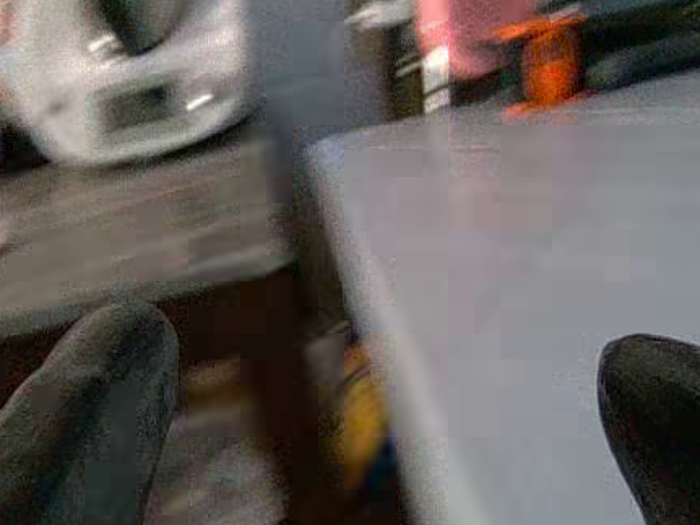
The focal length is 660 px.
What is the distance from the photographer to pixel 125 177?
749 millimetres

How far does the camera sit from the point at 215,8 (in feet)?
2.677

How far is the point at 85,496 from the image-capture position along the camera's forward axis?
0.215ft

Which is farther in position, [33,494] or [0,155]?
[0,155]

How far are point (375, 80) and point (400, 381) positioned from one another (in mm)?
772

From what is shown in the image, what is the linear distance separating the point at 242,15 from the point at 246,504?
2.042ft

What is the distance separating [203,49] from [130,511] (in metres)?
0.790

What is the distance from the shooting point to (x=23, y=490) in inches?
2.34

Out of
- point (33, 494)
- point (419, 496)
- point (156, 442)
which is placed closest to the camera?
point (33, 494)

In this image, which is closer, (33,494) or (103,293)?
(33,494)

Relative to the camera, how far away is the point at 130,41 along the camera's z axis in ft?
2.612

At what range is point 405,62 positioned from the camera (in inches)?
32.41

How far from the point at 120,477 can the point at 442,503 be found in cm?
15.9

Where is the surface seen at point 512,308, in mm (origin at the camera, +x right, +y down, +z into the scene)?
(79, 23, 320)

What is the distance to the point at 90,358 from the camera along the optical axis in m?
0.079

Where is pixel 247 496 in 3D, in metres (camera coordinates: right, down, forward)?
(-0.138, 0.315, 0.860)

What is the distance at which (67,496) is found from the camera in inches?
2.44

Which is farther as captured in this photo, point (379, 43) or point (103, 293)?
point (379, 43)

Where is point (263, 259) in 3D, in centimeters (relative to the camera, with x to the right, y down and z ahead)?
(-6.1, -0.2, 46.0)

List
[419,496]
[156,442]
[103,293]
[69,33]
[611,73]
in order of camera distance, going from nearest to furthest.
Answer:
[156,442] < [419,496] < [103,293] < [611,73] < [69,33]

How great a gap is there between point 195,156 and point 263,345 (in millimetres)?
351

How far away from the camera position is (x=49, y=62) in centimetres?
80.4

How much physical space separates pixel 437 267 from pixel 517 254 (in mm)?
46
